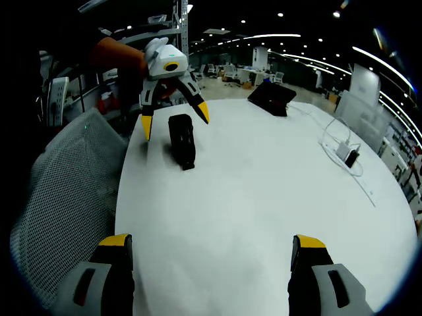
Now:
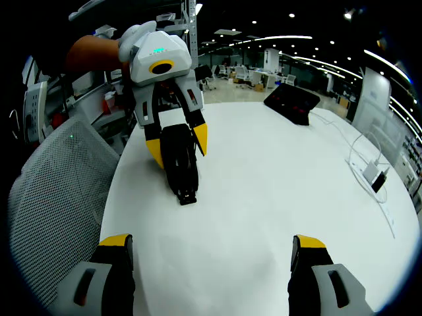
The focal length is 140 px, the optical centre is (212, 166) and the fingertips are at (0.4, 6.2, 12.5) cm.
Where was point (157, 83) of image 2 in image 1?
[160, 81]
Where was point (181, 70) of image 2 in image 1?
[182, 71]
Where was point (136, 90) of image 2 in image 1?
[146, 82]
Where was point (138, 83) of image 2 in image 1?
[153, 77]
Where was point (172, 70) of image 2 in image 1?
[177, 69]
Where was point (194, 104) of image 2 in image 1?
[194, 91]
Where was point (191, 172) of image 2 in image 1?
[191, 147]
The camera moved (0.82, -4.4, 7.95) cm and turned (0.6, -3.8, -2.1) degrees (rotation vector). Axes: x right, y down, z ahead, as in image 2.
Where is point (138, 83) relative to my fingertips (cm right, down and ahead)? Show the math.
Match in image 1: (153, 77)
Lens distortion: too large to triangulate
Depth by eye ≈ 14.1 cm
Right of the camera ≈ -9.7 cm
Down from the camera ≈ -10.9 cm
From the fingertips = (right, down, depth) - fingertips = (-9.7, -10.9, 14.1) - (0.4, 6.2, 12.5) = (-10.1, -17.1, 1.6) cm
Between the fingers? no
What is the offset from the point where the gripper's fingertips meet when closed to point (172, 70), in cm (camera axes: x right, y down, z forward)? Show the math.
Match in image 1: (177, 69)
Lens distortion: too large to triangulate
Depth by eye ≈ 13.6 cm
Right of the camera ≈ -4.8 cm
Down from the camera ≈ -11.8 cm
From the fingertips = (right, down, depth) - fingertips = (-4.8, -11.8, 13.6) - (0.4, 6.2, 12.5) = (-5.2, -18.0, 1.1) cm
Between the fingers? no
